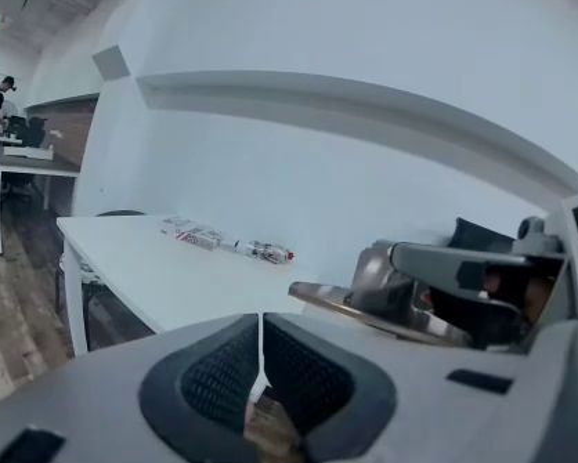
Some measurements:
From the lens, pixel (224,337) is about 3.3 inches away.
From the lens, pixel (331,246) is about 33.1 inches away.
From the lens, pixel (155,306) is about 14.3 inches away.
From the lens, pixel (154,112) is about 39.8 inches away.
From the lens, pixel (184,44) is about 29.0 inches away.
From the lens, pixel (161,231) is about 28.6 inches away.
